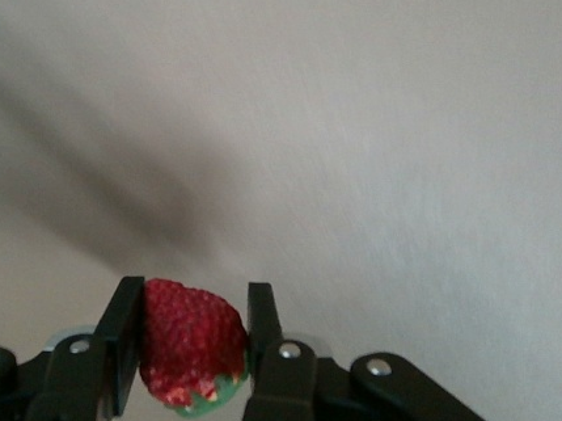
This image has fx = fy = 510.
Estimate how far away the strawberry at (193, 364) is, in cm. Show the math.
Physical size: about 3.2 cm
Endpoints: (191, 410), (197, 288)
Apparent size = sqrt((197 - 191)^2 + (410 - 288)^2) = 122 px
Distance = focal length * physical size / apparent size = 510 * 3.2 / 122 = 13.4 cm
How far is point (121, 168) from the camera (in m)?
0.184
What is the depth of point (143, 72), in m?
0.178
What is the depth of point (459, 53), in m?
0.185
